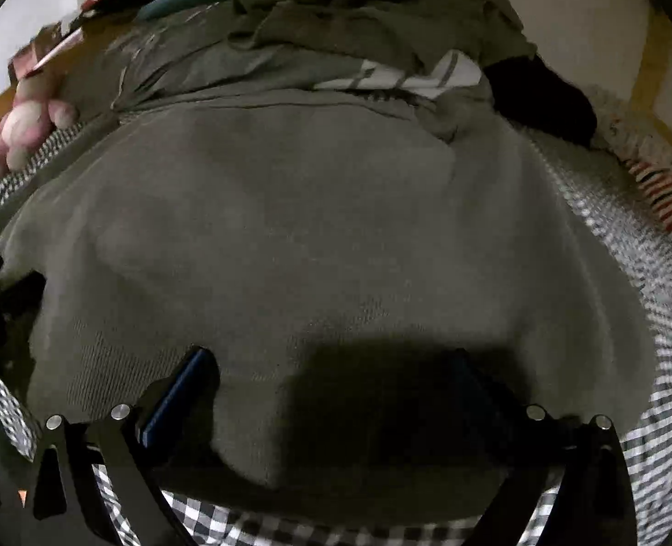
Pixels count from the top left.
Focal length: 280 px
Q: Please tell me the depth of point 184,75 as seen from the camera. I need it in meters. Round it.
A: roughly 0.33m
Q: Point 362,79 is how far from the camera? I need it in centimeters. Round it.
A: roughly 33cm
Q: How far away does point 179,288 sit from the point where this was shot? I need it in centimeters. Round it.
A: roughly 14cm
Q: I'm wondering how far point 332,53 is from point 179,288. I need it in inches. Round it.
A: roughly 15in
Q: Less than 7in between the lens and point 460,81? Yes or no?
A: no
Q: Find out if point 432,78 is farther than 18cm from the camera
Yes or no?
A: yes
